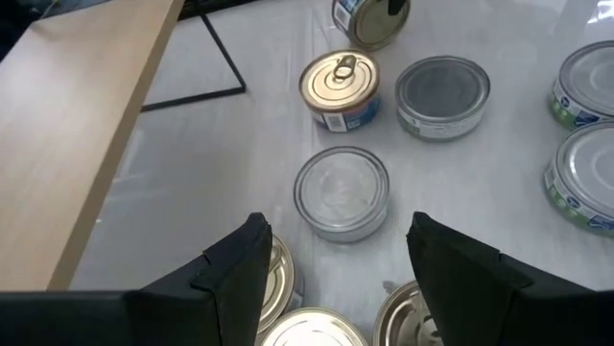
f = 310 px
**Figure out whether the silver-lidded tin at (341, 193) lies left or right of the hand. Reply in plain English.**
From the hand's current position, the silver-lidded tin at (341, 193) is to the right.

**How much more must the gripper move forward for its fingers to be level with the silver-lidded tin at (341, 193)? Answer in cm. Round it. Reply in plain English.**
The gripper's remaining advance to be level with the silver-lidded tin at (341, 193) is 16 cm.

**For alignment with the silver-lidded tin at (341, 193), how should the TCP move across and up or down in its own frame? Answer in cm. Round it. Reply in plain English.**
In the gripper's frame, pointing the fingers straight at the silver-lidded tin at (341, 193) calls for a shift of 2 cm to the right and 5 cm down.

